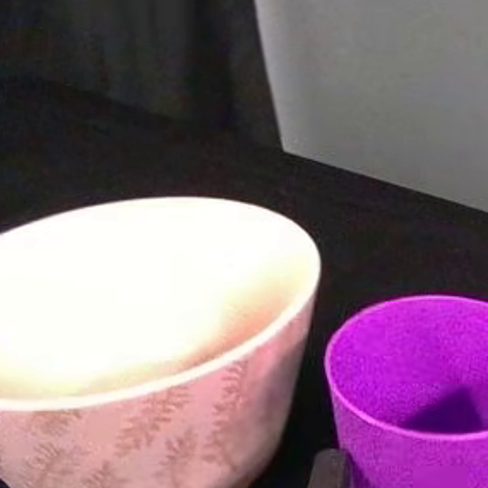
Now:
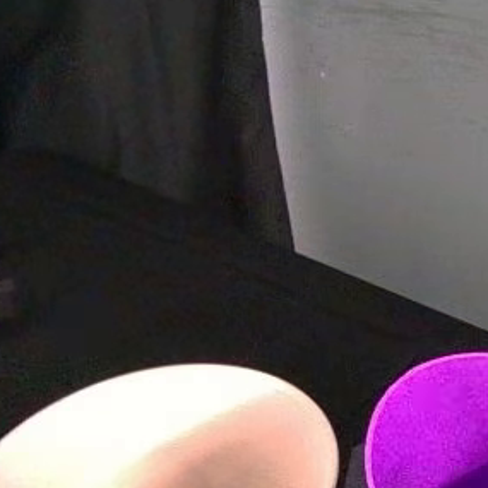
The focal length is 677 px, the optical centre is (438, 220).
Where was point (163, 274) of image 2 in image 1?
[148, 172]
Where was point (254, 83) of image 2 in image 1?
[241, 4]
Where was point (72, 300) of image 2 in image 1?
[55, 196]
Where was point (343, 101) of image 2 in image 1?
[333, 24]
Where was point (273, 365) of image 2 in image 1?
hidden
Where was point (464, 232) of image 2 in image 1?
[461, 151]
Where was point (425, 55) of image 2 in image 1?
out of view
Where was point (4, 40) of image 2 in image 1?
out of view
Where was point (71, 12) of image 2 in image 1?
out of view
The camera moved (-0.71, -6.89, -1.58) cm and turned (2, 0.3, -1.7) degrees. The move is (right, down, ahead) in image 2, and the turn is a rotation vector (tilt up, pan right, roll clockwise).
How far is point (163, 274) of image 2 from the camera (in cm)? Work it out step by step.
Same point in image 1: (148, 172)
Lens distortion: small
Corrected for the turn = (148, 172) rotated by (-2, -0.3, 1.7) degrees = (146, 187)
Parallax in y = 187 - 274 = -87 px
Pixels from centre = 187 - 220 = -33 px
Depth = (focal length × move down - pixels from centre × move ahead) / parallax = (677 × (-6.89) - (-33) × (-1.58)) / (-87) = (-4664.53 - 52.14) / (-87) = -4716.67 / (-87) = 54.2 cm
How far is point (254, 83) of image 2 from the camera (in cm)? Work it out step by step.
Same point in image 1: (241, 4)
Lens distortion: small
Corrected for the turn = (241, 4) rotated by (-2, -0.3, 1.7) degrees = (245, 24)
Parallax in y = 24 - 83 = -59 px
Pixels from centre = 24 - 220 = -196 px
Depth = (focal length × move down - pixels from centre × move ahead) / parallax = (677 × (-6.89) - (-196) × (-1.58)) / (-59) = (-4664.53 - 309.68) / (-59) = -4974.21 / (-59) = 84.3 cm
